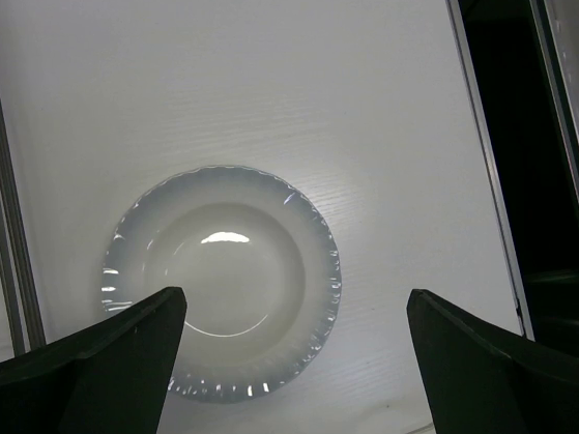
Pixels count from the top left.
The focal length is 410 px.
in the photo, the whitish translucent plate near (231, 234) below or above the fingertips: above
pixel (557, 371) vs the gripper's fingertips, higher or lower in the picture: lower
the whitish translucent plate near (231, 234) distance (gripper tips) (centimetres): 20.8
